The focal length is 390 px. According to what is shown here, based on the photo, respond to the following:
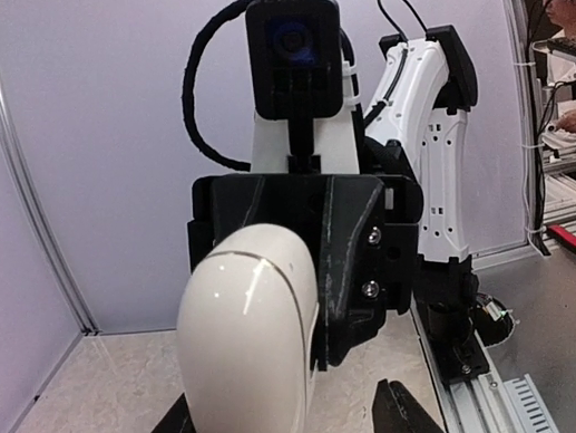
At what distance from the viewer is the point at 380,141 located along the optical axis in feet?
1.008

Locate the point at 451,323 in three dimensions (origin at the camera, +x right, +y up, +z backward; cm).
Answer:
(23.0, -15.1, -51.0)

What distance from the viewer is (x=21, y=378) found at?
2.019 feet

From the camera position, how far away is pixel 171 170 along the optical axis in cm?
71.2

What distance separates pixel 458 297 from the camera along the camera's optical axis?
0.473 meters

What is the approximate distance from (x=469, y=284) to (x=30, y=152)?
861 millimetres

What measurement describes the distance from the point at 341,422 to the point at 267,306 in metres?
0.472

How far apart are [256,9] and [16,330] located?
0.801 m

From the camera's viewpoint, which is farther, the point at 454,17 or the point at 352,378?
the point at 454,17

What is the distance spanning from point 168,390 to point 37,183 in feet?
1.727

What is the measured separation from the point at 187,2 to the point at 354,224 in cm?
63.4

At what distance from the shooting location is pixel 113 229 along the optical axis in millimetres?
768

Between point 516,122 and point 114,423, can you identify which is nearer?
point 114,423

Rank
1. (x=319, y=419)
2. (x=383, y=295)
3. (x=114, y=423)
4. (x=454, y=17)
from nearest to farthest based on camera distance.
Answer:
(x=383, y=295), (x=319, y=419), (x=114, y=423), (x=454, y=17)

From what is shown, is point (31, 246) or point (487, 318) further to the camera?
point (31, 246)

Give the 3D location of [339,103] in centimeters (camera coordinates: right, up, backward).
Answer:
(2.0, 4.4, -14.8)

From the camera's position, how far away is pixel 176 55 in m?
0.633

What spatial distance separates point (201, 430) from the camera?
0.071 m

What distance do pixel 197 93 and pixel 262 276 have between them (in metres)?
0.645

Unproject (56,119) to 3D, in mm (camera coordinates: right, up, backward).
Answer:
(-472, 193, -689)

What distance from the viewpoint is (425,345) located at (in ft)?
1.813

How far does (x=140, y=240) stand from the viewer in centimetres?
77.2

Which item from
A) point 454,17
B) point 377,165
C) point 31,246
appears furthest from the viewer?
point 31,246
